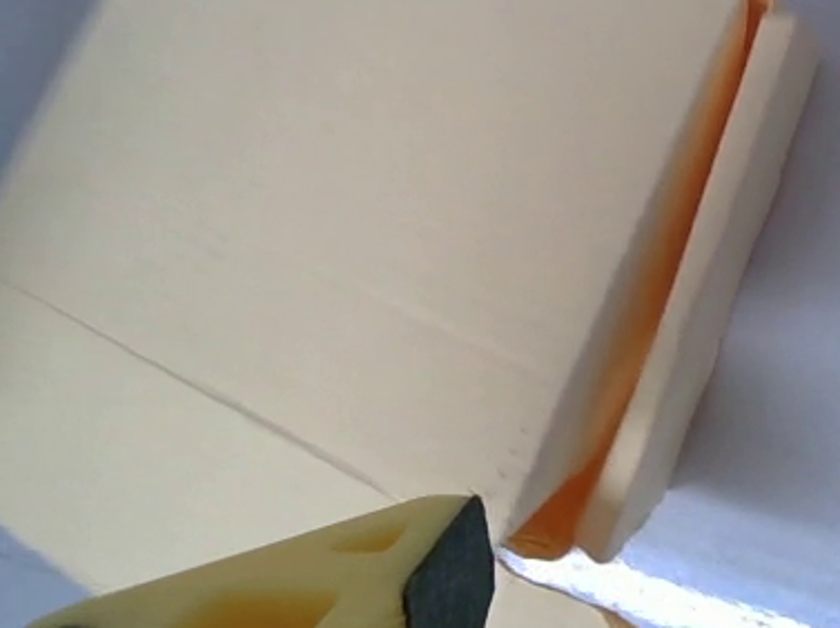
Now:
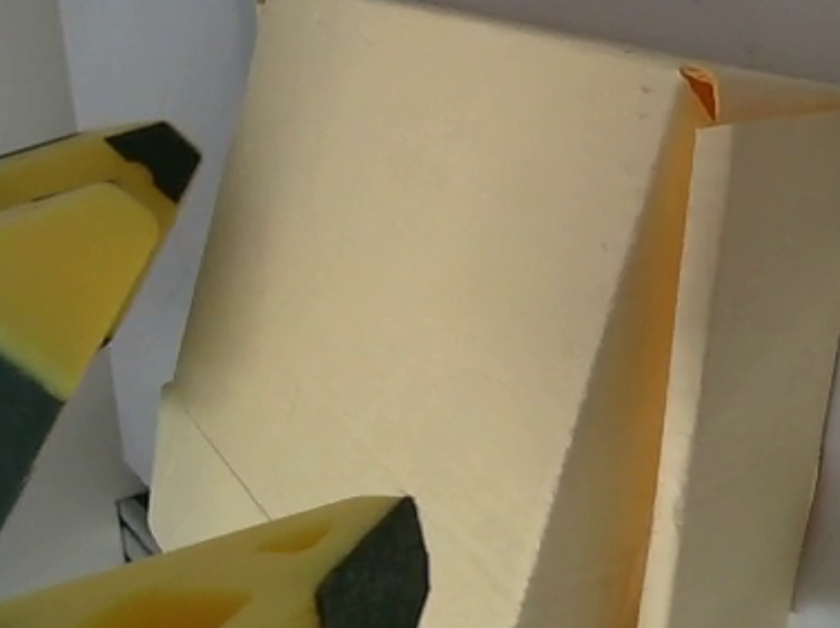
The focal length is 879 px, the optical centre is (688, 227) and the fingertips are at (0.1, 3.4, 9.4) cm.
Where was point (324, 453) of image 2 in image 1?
[265, 292]
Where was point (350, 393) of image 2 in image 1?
[318, 234]
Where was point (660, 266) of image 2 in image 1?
[703, 139]
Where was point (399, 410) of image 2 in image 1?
[399, 248]
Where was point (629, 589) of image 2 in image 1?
[612, 415]
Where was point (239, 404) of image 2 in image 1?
[104, 260]
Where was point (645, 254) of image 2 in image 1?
[693, 124]
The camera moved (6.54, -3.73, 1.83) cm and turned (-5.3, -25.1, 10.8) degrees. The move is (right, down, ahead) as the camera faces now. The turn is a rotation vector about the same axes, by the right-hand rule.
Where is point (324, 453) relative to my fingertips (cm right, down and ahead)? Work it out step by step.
In image 1: (265, 292)
Lens distortion: small
Corrected for the turn = (265, 292) rotated by (5.3, 25.1, -10.8) degrees = (688, 243)
Disparity in x = 688 - 324 = 364 px
Pixels from centre = 688 - 688 = 0 px
Depth = (focal length * move right - pixels from centre * move ahead) / disparity = (879 * 6.54 - 0 * 1.83) / 364 = (5748.66 - 0) / 364 = 5748.66 / 364 = 15.8 cm
Right of the camera = (x - centre x) * depth / focal length = (324 - 688) * 15.8 / 879 = -6.5 cm
Down from the camera = (y - centre y) * depth / focal length = (453 - 227) * 15.8 / 879 = 4.1 cm
From the fingertips = (right, down, depth) - fingertips = (-6.5, 4.1, 15.8) - (0.1, 3.4, 9.4) = (-6.6, 0.7, 6.4) cm
Between the fingers? no
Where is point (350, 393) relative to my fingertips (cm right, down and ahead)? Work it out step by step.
In image 1: (318, 234)
Lens distortion: small
Corrected for the turn = (318, 234) rotated by (5.3, 25.1, -10.8) degrees = (721, 183)
Disparity in x = 721 - 350 = 371 px
Pixels from centre = 721 - 688 = 33 px
Depth = (focal length * move right - pixels from centre * move ahead) / disparity = (879 * 6.54 - 33 * 1.83) / 371 = (5748.66 - 60.39) / 371 = 5688.27 / 371 = 15.3 cm
Right of the camera = (x - centre x) * depth / focal length = (350 - 688) * 15.3 / 879 = -5.9 cm
Down from the camera = (y - centre y) * depth / focal length = (393 - 227) * 15.3 / 879 = 2.9 cm
From the fingertips = (right, down, depth) - fingertips = (-5.9, 2.9, 15.3) - (0.1, 3.4, 9.4) = (-6.0, -0.5, 5.9) cm
Between the fingers? no
